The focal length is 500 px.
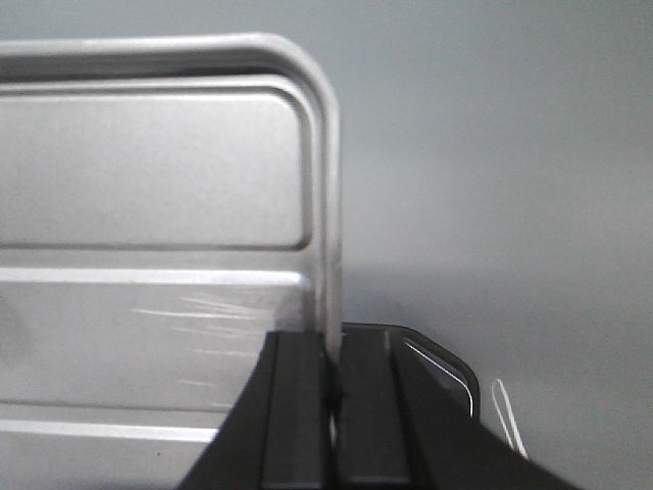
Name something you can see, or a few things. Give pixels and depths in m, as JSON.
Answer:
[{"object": "tray", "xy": [153, 205], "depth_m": 0.126}]

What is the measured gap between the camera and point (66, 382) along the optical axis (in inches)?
5.79

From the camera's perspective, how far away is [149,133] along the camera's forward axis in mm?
117

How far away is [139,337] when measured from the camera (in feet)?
0.47

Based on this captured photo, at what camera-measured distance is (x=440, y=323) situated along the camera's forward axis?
99.2 cm

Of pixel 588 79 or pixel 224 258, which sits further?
pixel 588 79

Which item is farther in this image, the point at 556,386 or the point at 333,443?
the point at 556,386

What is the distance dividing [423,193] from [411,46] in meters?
0.27

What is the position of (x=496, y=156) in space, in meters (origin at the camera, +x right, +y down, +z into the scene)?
(0.319, -0.133, 0.944)

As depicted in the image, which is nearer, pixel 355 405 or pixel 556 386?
pixel 355 405

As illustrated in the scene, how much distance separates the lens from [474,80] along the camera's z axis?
3.052ft

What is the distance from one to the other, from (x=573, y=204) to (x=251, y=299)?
954mm

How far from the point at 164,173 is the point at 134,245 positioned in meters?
0.03

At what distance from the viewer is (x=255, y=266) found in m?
0.13

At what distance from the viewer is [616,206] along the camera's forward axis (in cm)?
94.9

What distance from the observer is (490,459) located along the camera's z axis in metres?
0.07

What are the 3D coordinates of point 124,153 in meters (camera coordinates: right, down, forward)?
(-0.047, -0.017, 0.119)

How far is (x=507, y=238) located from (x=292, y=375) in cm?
93.6
